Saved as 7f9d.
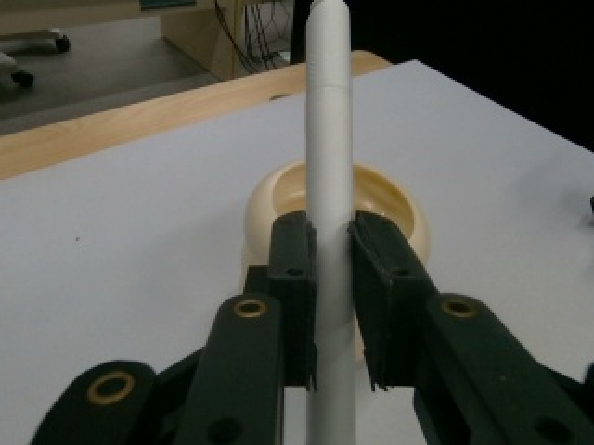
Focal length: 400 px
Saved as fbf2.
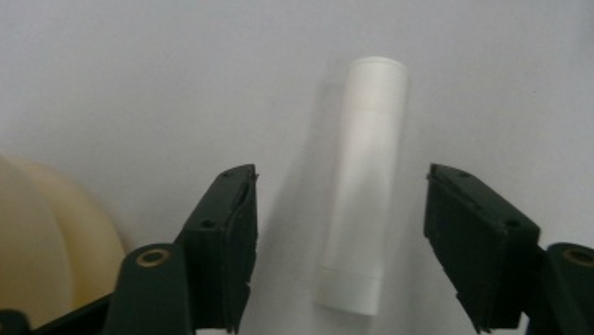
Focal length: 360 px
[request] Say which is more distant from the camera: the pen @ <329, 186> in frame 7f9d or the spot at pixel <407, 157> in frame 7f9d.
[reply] spot at pixel <407, 157> in frame 7f9d
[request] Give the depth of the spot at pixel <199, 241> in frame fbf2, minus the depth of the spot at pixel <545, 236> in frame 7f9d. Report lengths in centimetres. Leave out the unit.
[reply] -31.5
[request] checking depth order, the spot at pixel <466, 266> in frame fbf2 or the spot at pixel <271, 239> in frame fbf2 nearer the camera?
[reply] spot at pixel <466, 266> in frame fbf2
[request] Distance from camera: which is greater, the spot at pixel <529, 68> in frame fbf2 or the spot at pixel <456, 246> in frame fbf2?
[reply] spot at pixel <529, 68> in frame fbf2
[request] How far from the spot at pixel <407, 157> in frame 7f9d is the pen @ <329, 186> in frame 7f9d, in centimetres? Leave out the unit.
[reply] 36.9
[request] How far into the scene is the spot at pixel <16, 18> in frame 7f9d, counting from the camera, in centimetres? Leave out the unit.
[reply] 114.7
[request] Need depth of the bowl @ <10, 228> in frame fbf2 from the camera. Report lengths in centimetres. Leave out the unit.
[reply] 8.0
